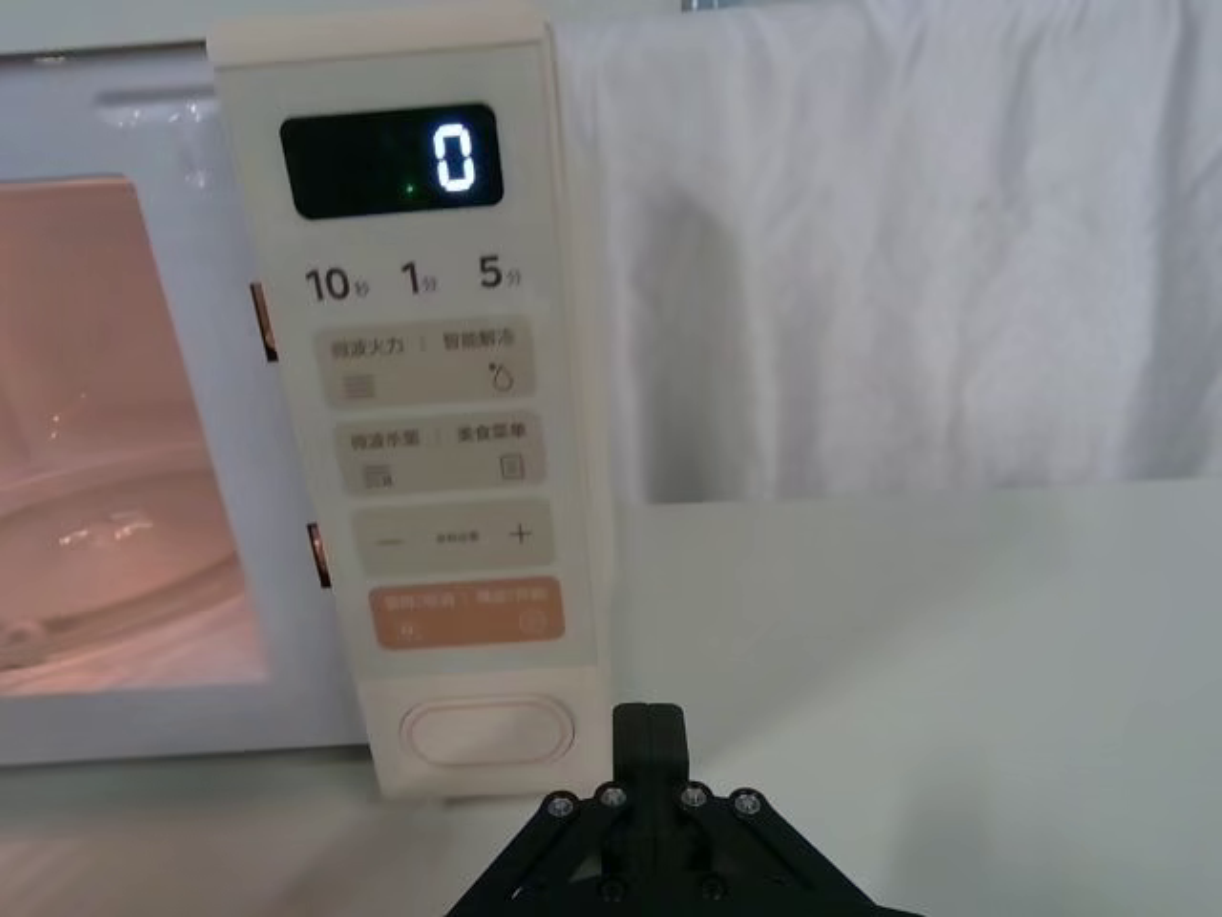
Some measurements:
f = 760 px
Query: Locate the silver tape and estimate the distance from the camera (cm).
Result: I can't tell, because I don't see any silver tape.
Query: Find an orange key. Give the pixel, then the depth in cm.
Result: (468, 612), 23 cm
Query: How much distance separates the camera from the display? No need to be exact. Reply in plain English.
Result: Roughly 19 cm.
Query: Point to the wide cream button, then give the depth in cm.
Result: (491, 730), 25 cm
